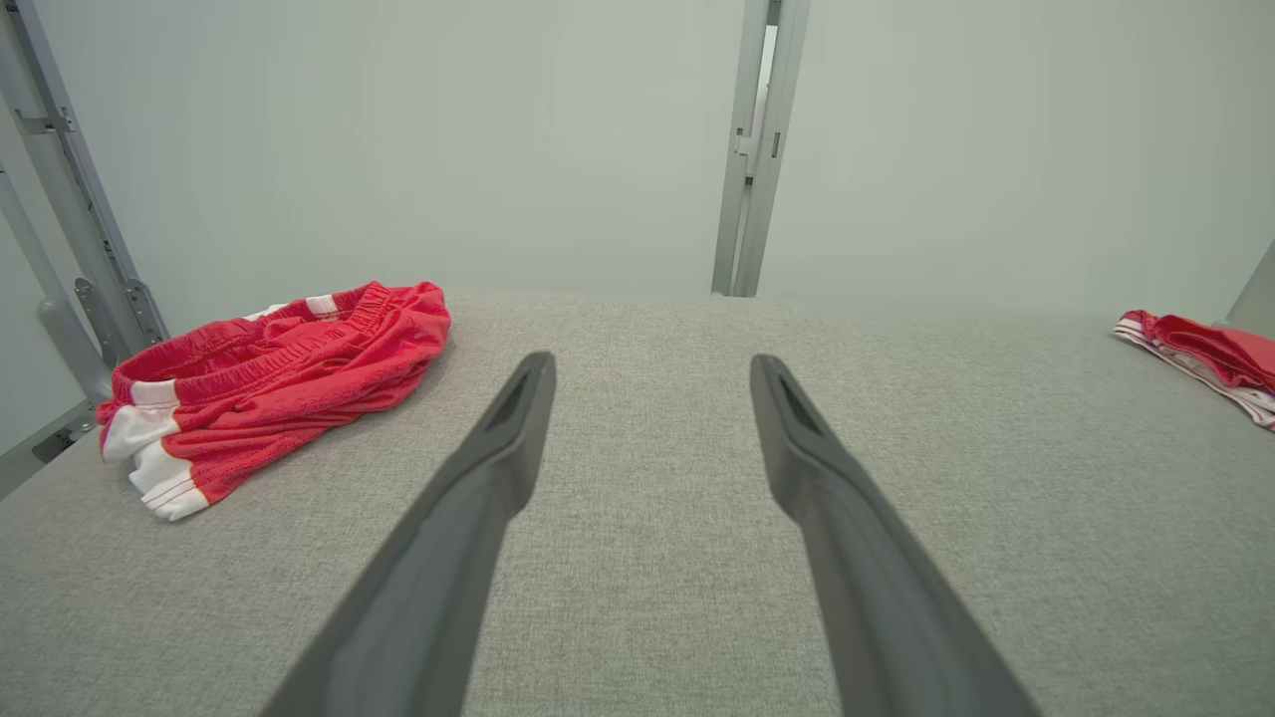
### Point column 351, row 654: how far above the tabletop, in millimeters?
157 mm

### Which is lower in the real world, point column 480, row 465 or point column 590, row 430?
point column 590, row 430

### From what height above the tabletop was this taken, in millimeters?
212 mm

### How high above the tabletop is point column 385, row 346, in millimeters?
36 mm

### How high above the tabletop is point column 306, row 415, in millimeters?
18 mm

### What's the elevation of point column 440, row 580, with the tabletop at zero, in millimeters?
154 mm

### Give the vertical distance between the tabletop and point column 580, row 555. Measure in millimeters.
0 mm

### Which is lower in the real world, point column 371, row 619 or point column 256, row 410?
point column 256, row 410

